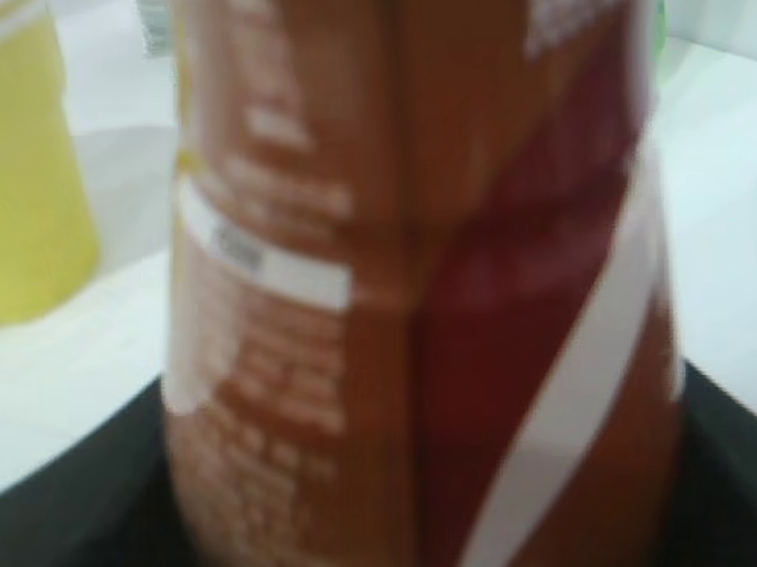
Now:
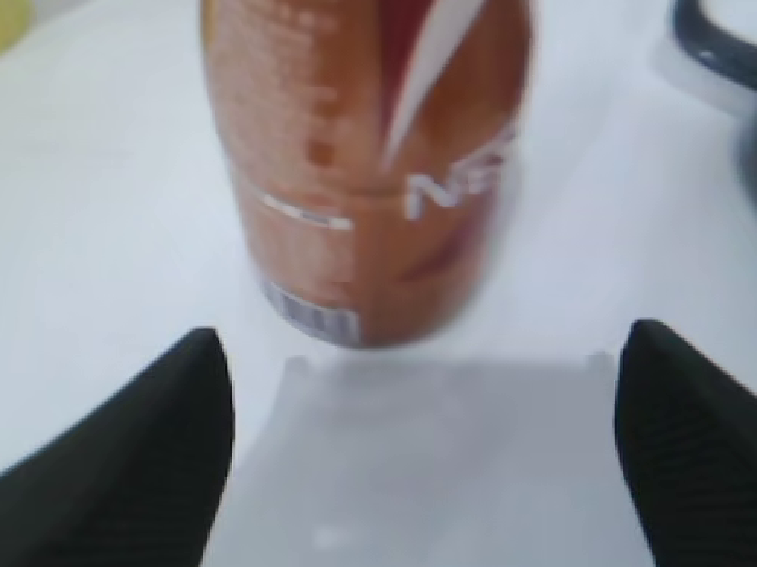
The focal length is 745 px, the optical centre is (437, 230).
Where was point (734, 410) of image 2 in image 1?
on the gripper
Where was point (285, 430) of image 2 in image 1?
out of view
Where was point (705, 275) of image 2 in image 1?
out of view
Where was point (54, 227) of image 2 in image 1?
hidden
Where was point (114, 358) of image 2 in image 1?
out of view
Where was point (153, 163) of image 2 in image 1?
hidden
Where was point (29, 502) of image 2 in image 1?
on the gripper
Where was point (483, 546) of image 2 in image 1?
out of view
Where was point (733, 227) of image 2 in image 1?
out of view
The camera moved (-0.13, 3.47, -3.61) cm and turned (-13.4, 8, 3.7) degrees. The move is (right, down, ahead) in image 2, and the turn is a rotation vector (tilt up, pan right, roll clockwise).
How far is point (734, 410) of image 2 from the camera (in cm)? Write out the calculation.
Same point in image 1: it moves with the camera, so can't triangulate
Depth by eye ≈ 9.1 cm
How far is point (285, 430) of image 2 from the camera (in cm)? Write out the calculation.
Same point in image 1: out of view, so can't triangulate
Depth by eye ≈ 16.5 cm
